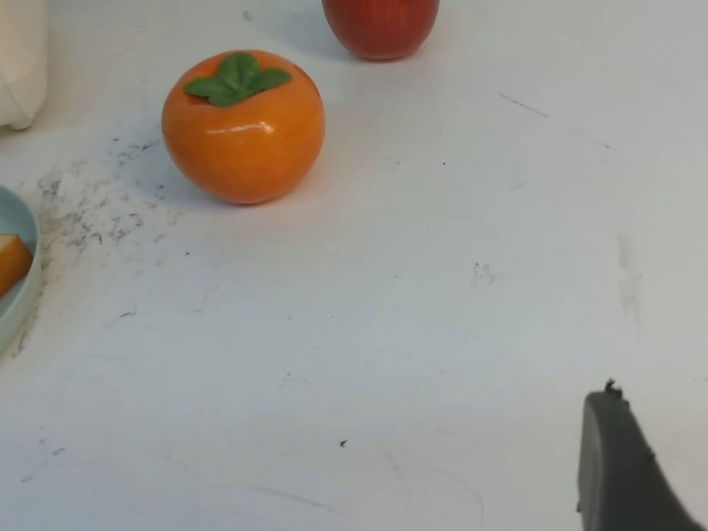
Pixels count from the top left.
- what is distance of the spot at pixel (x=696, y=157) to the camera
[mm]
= 358
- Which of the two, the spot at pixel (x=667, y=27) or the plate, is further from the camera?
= spot at pixel (x=667, y=27)
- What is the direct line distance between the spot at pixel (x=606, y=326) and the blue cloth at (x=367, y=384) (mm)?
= No blue cloth in this image
